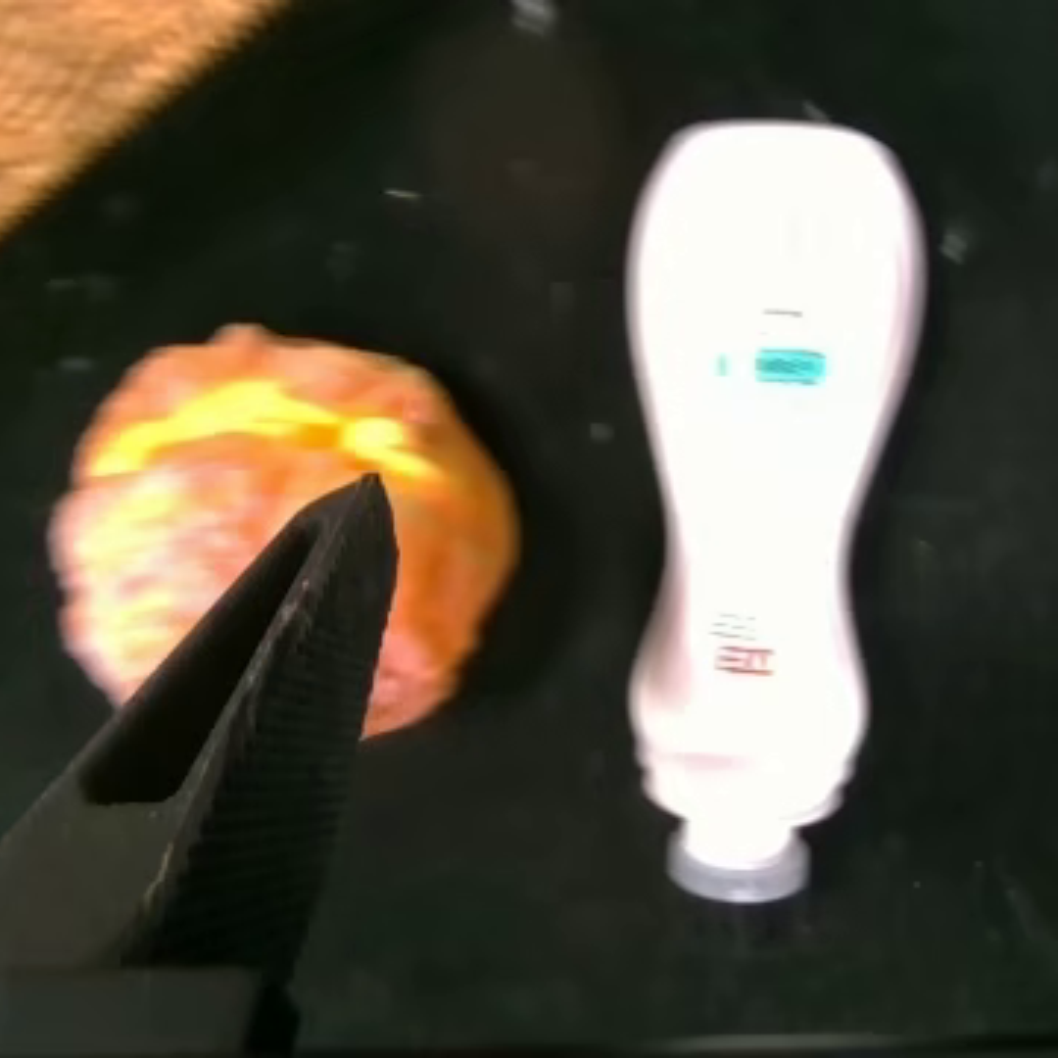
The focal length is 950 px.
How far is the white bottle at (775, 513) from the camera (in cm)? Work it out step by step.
Real size ≈ 13.6 cm
Opposite edges: (775, 124), (775, 897)
Size in pixels = 897 - 124 = 773 px
Distance = focal length × real size / size in pixels = 950 × 13.6 / 773 = 16.7 cm
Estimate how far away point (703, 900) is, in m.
0.207
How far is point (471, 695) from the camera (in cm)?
20.2
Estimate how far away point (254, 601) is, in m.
0.094
